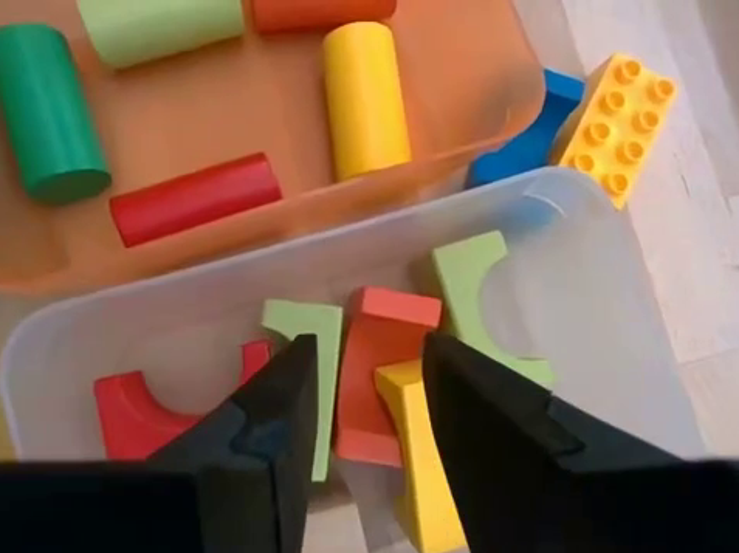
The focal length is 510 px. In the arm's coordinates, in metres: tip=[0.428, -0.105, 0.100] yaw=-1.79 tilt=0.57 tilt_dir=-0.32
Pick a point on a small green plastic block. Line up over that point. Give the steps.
Small green plastic block: pixel (293, 318)
Where the gripper would land: (333, 373)
Gap right in the picture ≈ -0.016 m
Gap up in the picture ≈ 0.019 m
Picture right, in the arm's axes = (cos(yaw), sin(yaw)) = (cos(-1.79), sin(-1.79)) = (-0.217, -0.976)
Picture up, in the arm's axes = (-sin(yaw), cos(yaw)) = (0.976, -0.217)
Move = gap right × picture right + gap up × picture up = -0.016 × (-0.217, -0.976) + 0.019 × (0.976, -0.217) = (0.022, 0.011) m
Goal = tip + move = (0.428, -0.105) + (0.022, 0.011) = (0.450, -0.094) m
Length of the move = √(0.022² + 0.011²) = 0.025 m
Lined up before moving (within 0.02 m)? 0.025 ≥ 0.02, so no
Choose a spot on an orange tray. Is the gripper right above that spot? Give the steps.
Orange tray: pixel (203, 107)
Where the gripper would land: (333, 373)
Gap right in the picture ≈ -0.055 m
Gap up in the picture ≈ 0.113 m
Picture right, in the arm's axes = (cos(yaw), sin(yaw)) = (cos(-1.79), sin(-1.79)) = (-0.217, -0.976)
Picture up, in the arm's axes = (-sin(yaw), cos(yaw)) = (0.976, -0.217)
Move = gap right × picture right + gap up × picture up = -0.055 × (-0.217, -0.976) + 0.113 × (0.976, -0.217) = (0.122, 0.029) m
Goal = tip + move = (0.428, -0.105) + (0.122, 0.029) = (0.550, -0.076) m
Length of the move = √(0.122² + 0.029²) = 0.125 m
Lined up (within 0.02 m)? 0.125 ≥ 0.02, so no
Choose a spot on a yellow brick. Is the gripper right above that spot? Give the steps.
Yellow brick: pixel (609, 132)
Where the gripper would land: (333, 373)
Gap right in the picture ≈ 0.113 m
Gap up in the picture ≈ 0.098 m
Picture right, in the arm's axes = (cos(yaw), sin(yaw)) = (cos(-1.79), sin(-1.79)) = (-0.217, -0.976)
Picture up, in the arm's axes = (-sin(yaw), cos(yaw)) = (0.976, -0.217)
Move = gap right × picture right + gap up × picture up = 0.113 × (-0.217, -0.976) + 0.098 × (0.976, -0.217) = (0.071, -0.132) m
Goal = tip + move = (0.428, -0.105) + (0.071, -0.132) = (0.499, -0.237) m
Length of the move = √(0.071² + (-0.132)²) = 0.150 m
Lined up (within 0.02 m)? 0.150 ≥ 0.02, so no
